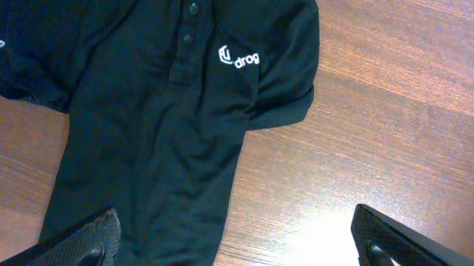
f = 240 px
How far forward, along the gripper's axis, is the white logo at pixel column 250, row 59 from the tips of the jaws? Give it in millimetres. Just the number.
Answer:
219
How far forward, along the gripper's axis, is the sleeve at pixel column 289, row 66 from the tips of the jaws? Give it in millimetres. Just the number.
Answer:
220
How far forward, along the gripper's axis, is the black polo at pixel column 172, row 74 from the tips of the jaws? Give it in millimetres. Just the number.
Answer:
207
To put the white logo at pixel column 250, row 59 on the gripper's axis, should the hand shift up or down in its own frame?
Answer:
up
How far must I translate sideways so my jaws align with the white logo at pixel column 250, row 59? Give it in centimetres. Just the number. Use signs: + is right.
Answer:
+1.6
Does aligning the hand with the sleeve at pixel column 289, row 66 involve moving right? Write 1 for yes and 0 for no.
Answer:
1
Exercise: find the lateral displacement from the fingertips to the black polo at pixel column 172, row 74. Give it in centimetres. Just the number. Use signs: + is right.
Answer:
-7.5
